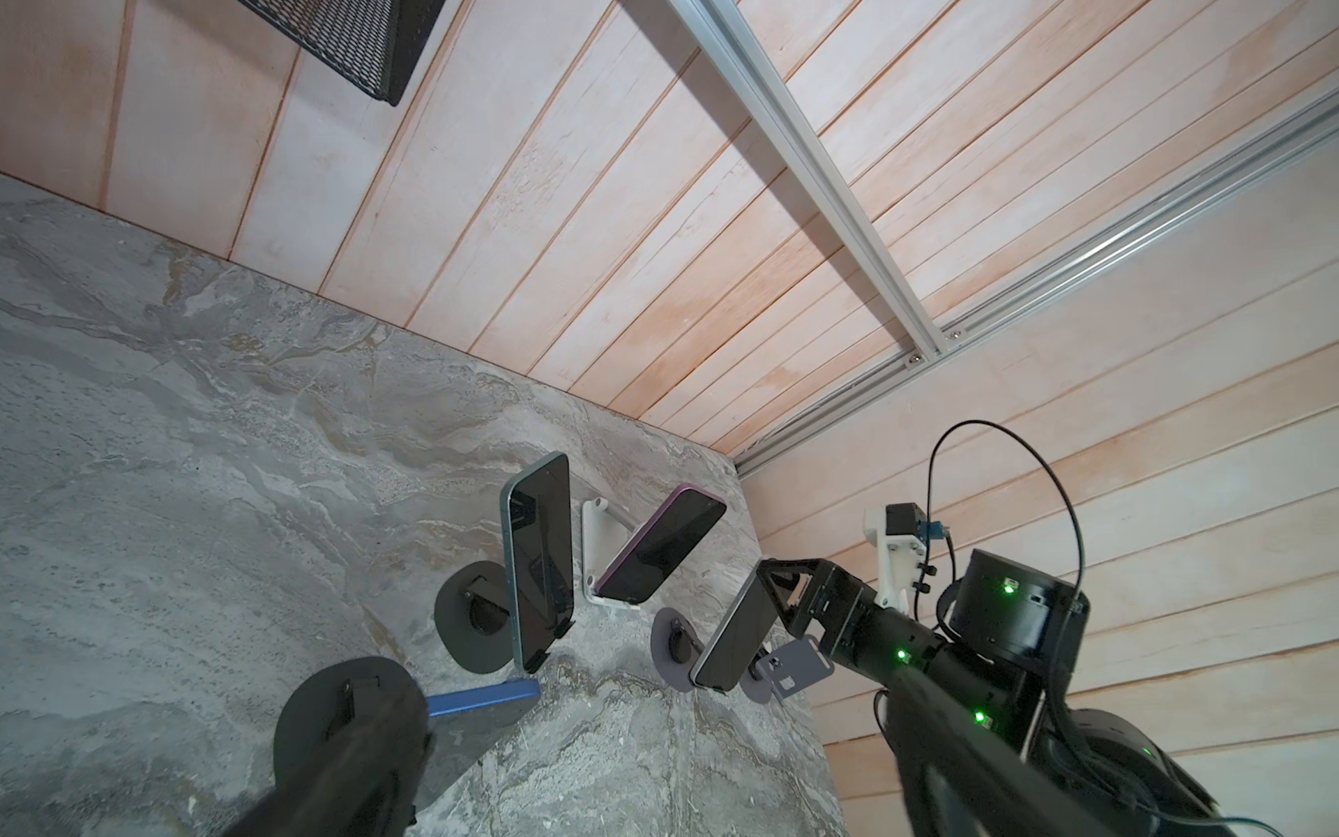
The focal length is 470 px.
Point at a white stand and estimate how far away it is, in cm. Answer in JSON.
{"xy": [607, 524], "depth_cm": 54.2}
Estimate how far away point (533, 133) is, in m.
0.383
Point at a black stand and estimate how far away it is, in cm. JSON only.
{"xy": [471, 614], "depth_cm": 38.8}
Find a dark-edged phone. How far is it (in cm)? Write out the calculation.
Position in the image: (657, 547)
Edge pixels: (612, 599), (707, 492)
Apparent size = √((707 - 612)² + (599 - 492)²) = 143 px
True size ≈ 14.8 cm
Distance from the camera = focal length · true size / apparent size = 470 · 14.8 / 143 = 48.6 cm
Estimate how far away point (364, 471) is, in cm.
38.3
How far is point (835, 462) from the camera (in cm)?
82.1
